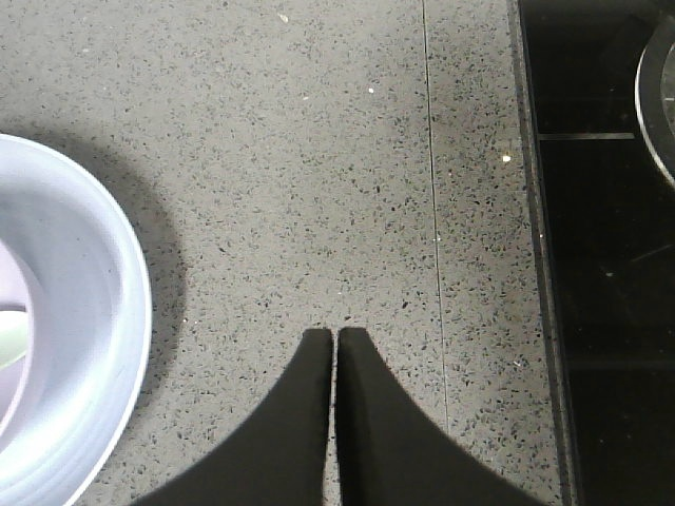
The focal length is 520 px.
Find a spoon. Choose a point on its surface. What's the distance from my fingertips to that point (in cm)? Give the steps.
Where the fingertips would meet: pixel (337, 365), depth ≈ 12.0 cm
Spoon: pixel (13, 320), depth ≈ 27.5 cm
Ahead = object depth − fingertip depth = 27.5 − 12.0 = 15.5 cm
Right of the fingertips ≈ -17.0 cm
Down from the fingertips ≈ 1.5 cm
Total distance = √(ahead² + right² + down²) = √(15.5² + (-17.0)² + 1.5²) = 23.1 cm
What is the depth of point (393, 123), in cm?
31.7
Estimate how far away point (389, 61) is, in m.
0.33
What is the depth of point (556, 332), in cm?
27.6
